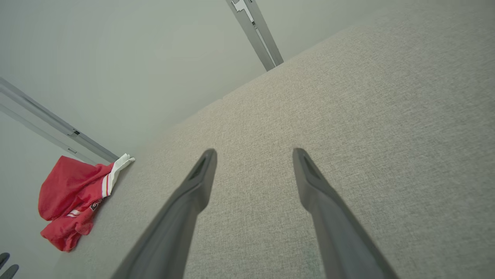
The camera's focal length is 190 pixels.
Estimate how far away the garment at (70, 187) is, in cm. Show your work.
Physical size ≈ 13.6 cm
Endpoints: (49, 174), (98, 205)
Apparent size = sqrt((98 - 49)^2 + (205 - 174)^2) = 58 px
Depth = focal length * physical size / apparent size = 190 * 13.6 / 58 = 44.6 cm
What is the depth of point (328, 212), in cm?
7.1
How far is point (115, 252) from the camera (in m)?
0.306
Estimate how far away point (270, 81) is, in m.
0.386
